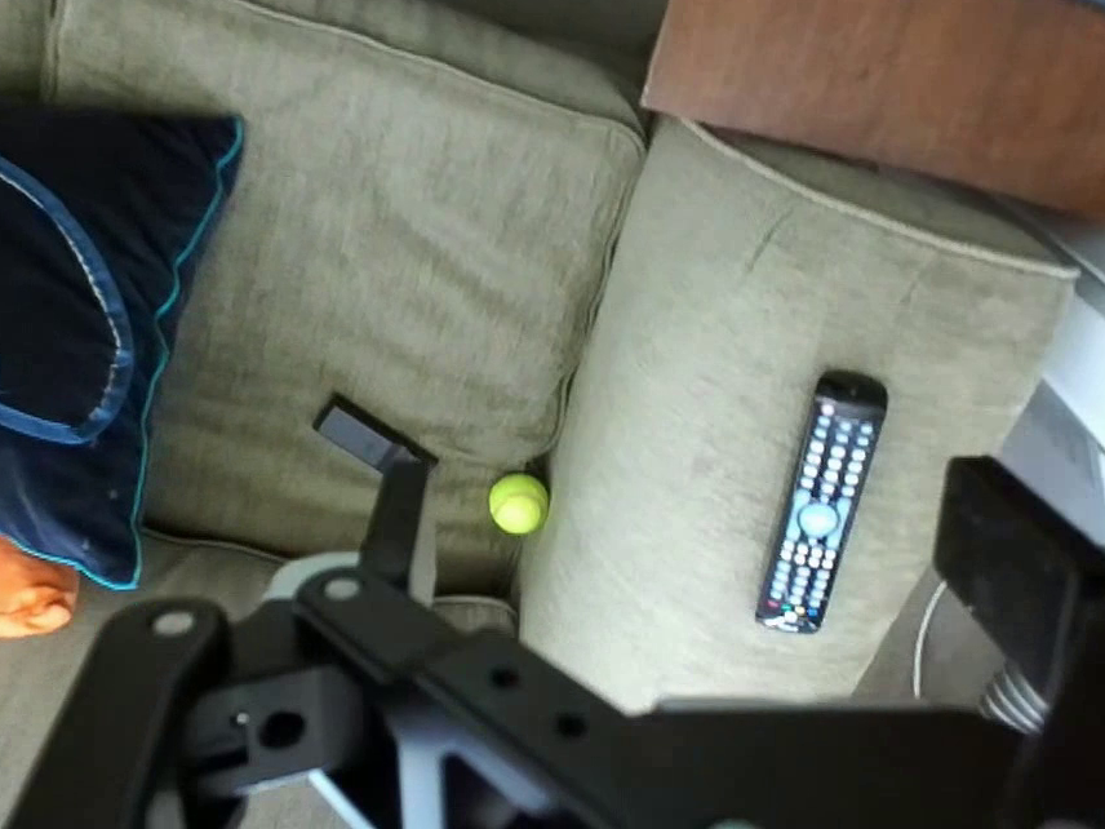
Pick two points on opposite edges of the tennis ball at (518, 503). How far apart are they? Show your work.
Physical size ≈ 6.8 cm
Opposite edges: (518, 473), (518, 536)
Size in pixels = 536 - 473 = 63 px
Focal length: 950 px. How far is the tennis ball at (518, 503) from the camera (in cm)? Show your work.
Depth = focal length * physical size / size in pixels = 950 * 6.8 / 63 = 102.5 cm
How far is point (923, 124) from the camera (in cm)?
71.0
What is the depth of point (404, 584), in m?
0.124
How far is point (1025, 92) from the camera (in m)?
0.688
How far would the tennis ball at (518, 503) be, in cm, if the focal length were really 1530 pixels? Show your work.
Depth = focal length * physical size / size in pixels = 1530 * 6.8 / 63 = 165.1 cm
